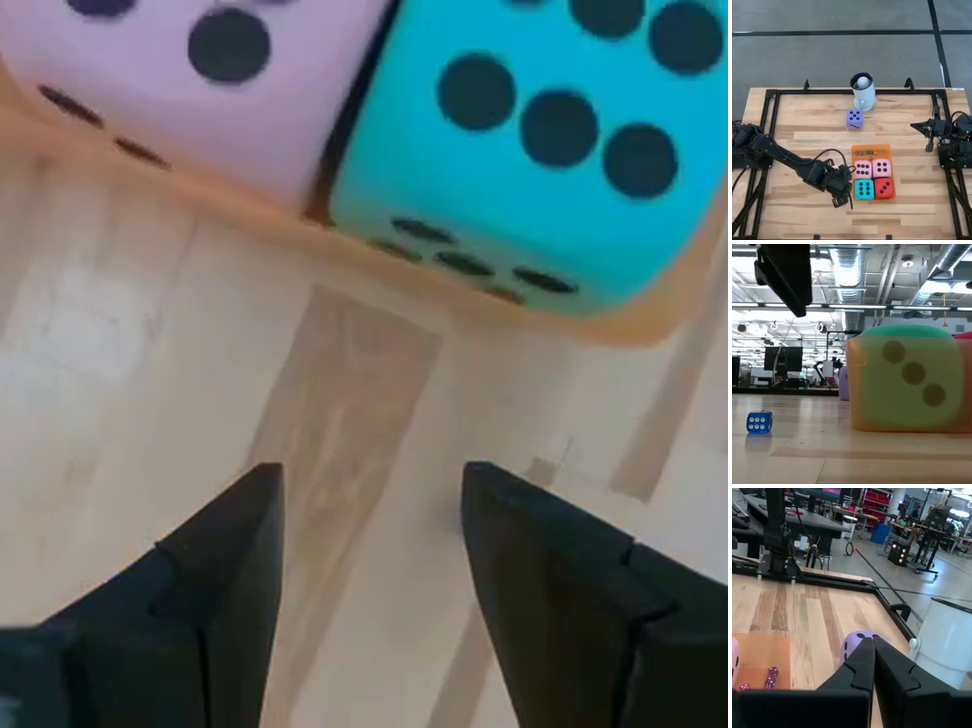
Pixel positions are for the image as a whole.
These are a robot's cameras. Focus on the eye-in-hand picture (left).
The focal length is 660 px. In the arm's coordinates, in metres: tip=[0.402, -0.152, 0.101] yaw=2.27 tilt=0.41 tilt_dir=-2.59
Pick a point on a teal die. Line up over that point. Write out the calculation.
Teal die: pixel (548, 140)
Going straight down, the gripper lands at: (332, 446)
Error right in the image ~ 0.040 m
Error up in the image ~ 0.069 m
Image right, in the arm's axes = (cos(yaw), sin(yaw)) = (cos(2.27), sin(2.27)) = (-0.644, 0.765)
Image up, in the arm's axes = (-sin(yaw), cos(yaw)) = (-0.765, -0.644)
Move = error right * image right + error up * image up = 0.040 * (-0.644, 0.765) + 0.069 * (-0.765, -0.644) = (-0.079, -0.014) m
Goal = tip + move = (0.402, -0.152) + (-0.079, -0.014) = (0.323, -0.166) m
Distance to move = sqrt((-0.079)**2 + (-0.014)**2) = 0.080 m
Already lined up (within 0.02 m)? 0.080 >= 0.02, so no
